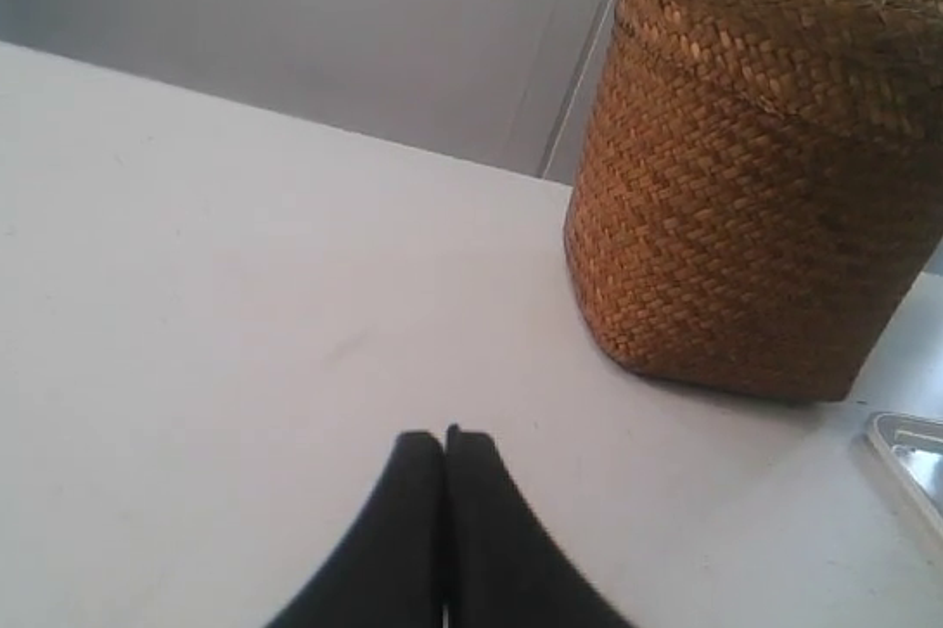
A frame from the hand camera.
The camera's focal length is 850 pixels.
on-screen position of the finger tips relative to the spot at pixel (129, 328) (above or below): below
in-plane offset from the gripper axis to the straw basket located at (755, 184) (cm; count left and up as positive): -15.7, -3.8
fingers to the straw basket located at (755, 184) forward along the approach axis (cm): 30.5
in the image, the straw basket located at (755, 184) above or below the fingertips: above
